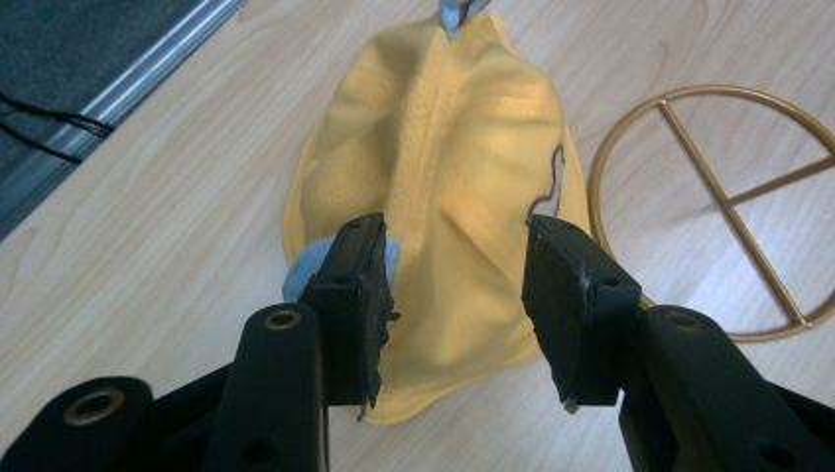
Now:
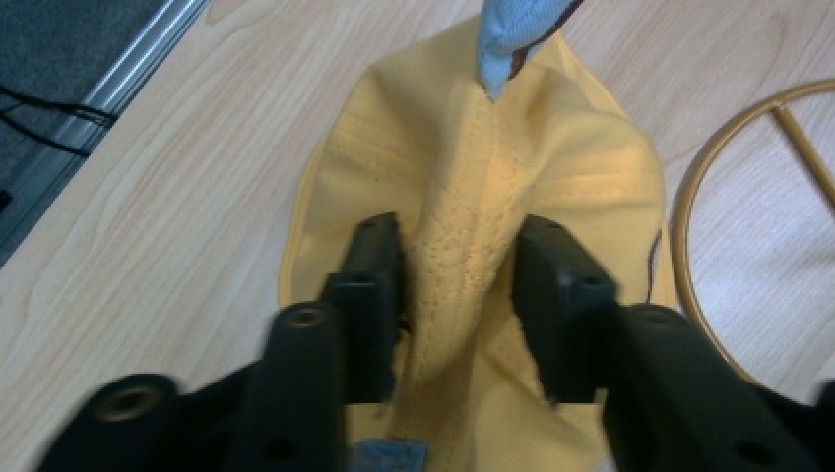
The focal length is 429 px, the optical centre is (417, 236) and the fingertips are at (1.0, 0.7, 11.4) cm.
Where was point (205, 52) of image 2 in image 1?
[235, 43]
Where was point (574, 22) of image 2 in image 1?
[520, 36]
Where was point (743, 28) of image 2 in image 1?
[639, 49]
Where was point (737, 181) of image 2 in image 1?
[635, 155]
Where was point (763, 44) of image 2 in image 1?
[652, 61]
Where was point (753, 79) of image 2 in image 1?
[646, 85]
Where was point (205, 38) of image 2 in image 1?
[235, 33]
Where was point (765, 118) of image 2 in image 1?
[653, 111]
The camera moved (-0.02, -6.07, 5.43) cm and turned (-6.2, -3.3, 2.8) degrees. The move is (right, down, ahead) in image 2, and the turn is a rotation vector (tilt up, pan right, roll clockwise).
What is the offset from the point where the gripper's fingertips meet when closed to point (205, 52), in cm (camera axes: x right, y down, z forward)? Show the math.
Same point in image 1: (235, 43)
Lens distortion: small
Without the rotation = (235, 43) rotated by (6.2, 3.3, -2.8) degrees = (244, -1)
Disparity in y = -1 − 52 = -53 px
Pixels from centre = -1 − 236 = -237 px
Depth = (focal length × move down − pixels from centre × move ahead) ÷ disparity = (429 × (-6.07) − (-237) × 5.43) ÷ (-53) = (-2604.03 − (-1286.91)) ÷ (-53) = -1317.12 ÷ (-53) = 24.9 cm
Right of the camera = (x − centre x) × depth ÷ focal length = (205 − 417) × 24.9 ÷ 429 = -12.3 cm
Down from the camera = (y − centre y) × depth ÷ focal length = (52 − 236) × 24.9 ÷ 429 = -10.7 cm
From the fingertips = (right, down, depth) − fingertips = (-12.3, -10.7, 24.9) − (1.0, 0.7, 11.4) = (-13.3, -11.4, 13.5) cm
Would the fingertips close on that exact spot? no
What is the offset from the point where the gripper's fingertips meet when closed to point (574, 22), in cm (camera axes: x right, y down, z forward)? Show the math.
Same point in image 1: (520, 36)
Lens distortion: small
Without the rotation = (520, 36) rotated by (6.2, 3.3, -2.8) degrees = (542, -33)
Disparity in y = -33 − 22 = -55 px
Pixels from centre = -33 − 236 = -269 px
Depth = (focal length × move down − pixels from centre × move ahead) ÷ disparity = (429 × (-6.07) − (-269) × 5.43) ÷ (-55) = (-2604.03 − (-1460.67)) ÷ (-55) = -1143.36 ÷ (-55) = 20.8 cm
Right of the camera = (x − centre x) × depth ÷ focal length = (574 − 417) × 20.8 ÷ 429 = 7.6 cm
Down from the camera = (y − centre y) × depth ÷ focal length = (22 − 236) × 20.8 ÷ 429 = -10.4 cm
From the fingertips = (right, down, depth) − fingertips = (7.6, -10.4, 20.8) − (1.0, 0.7, 11.4) = (6.6, -11.1, 9.4) cm
Would the fingertips close on that exact spot? no
